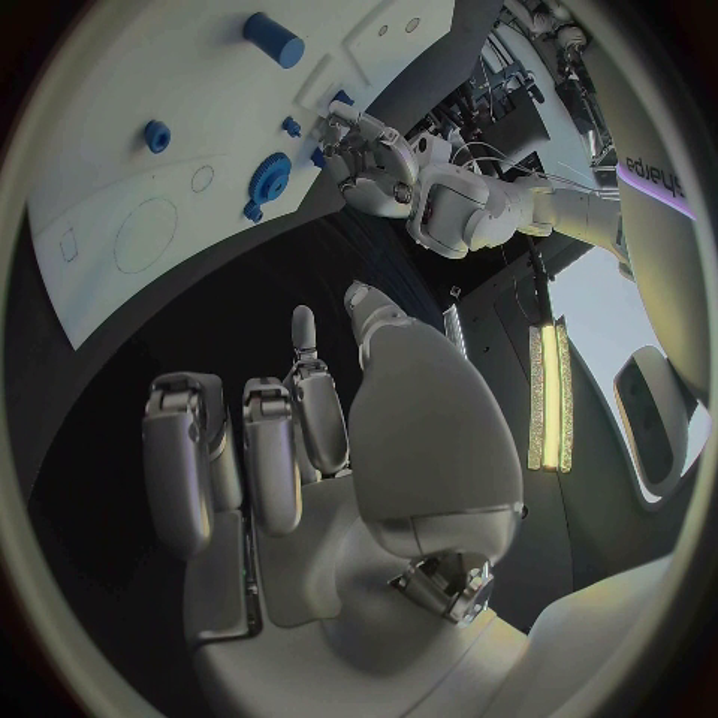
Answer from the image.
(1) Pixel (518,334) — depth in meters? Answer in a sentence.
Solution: From where the picture was taken, pixel (518,334) is about 1.5 m away.
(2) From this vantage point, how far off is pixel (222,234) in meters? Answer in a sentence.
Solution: The camera sees pixel (222,234) at a depth of 0.2 m.
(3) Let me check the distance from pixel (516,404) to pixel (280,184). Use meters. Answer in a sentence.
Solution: The direct distance between pixel (516,404) and pixel (280,184) works out to 1.8 m.
